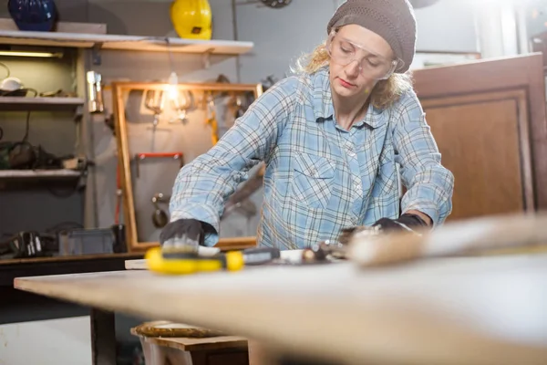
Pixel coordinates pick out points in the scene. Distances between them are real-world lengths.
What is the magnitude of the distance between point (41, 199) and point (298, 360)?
380 centimetres

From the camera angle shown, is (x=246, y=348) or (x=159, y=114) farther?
(x=159, y=114)

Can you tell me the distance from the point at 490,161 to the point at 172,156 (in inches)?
83.3

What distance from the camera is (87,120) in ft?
14.6

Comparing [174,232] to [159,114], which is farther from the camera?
[159,114]

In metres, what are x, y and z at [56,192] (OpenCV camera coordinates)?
(-1.44, 0.06, 4.56)

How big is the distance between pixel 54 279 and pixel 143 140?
3.33 meters

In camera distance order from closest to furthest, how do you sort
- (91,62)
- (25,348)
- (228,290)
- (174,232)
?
(228,290) < (174,232) < (25,348) < (91,62)

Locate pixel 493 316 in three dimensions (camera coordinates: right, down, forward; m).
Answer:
(0.14, 0.08, 0.42)

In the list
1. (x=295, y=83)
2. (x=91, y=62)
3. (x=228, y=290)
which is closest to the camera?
(x=228, y=290)

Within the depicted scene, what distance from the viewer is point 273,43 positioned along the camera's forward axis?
199 inches

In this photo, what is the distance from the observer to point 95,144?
448 cm

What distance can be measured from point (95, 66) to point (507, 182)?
271cm

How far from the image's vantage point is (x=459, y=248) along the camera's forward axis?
77 centimetres

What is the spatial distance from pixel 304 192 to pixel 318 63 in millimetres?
421

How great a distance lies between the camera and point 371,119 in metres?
1.96

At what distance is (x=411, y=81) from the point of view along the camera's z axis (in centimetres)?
233

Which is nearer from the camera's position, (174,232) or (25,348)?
(174,232)

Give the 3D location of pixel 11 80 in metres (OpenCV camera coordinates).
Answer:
(-1.62, -0.63, 4.23)

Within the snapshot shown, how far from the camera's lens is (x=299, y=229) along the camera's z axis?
73.9 inches

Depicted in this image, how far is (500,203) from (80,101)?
2588 mm

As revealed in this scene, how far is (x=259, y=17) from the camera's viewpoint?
502 cm

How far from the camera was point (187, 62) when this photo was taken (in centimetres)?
476
